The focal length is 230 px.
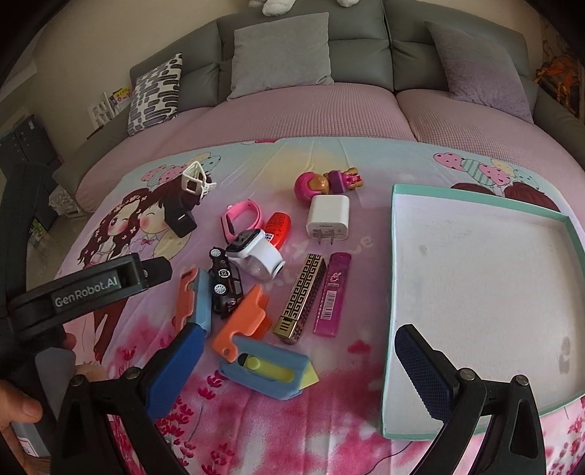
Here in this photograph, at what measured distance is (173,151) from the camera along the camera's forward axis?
55.0 cm

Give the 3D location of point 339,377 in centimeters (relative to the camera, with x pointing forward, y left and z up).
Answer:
(14.7, -3.5, -10.5)

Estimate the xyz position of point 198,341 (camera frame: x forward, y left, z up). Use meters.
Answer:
(0.096, 0.046, -0.049)

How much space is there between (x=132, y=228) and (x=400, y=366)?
0.424 metres

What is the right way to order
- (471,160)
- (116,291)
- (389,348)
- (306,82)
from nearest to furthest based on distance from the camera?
(116,291) → (389,348) → (471,160) → (306,82)

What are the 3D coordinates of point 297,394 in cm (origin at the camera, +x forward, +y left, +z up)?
(14.0, -0.3, -11.5)

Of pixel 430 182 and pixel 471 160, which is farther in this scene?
pixel 471 160

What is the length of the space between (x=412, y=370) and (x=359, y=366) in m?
0.083

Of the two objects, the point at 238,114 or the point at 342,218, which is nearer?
the point at 342,218

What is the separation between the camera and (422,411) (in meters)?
0.113

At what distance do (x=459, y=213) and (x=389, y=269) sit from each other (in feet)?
0.398

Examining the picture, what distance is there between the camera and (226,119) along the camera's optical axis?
0.599 metres

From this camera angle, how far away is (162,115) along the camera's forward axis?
2.853 ft

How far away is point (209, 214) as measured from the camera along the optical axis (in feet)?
0.996

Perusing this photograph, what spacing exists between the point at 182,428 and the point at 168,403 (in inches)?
5.25

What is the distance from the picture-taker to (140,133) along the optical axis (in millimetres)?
909

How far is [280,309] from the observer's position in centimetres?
19.8

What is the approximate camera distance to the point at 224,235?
0.831 ft

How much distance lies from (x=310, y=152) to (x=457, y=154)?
256 millimetres

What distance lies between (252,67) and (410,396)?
0.974 metres

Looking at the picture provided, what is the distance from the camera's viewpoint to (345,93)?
0.591 metres

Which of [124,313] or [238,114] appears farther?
[238,114]

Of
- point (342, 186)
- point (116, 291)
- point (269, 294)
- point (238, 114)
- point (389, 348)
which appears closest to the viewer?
point (116, 291)
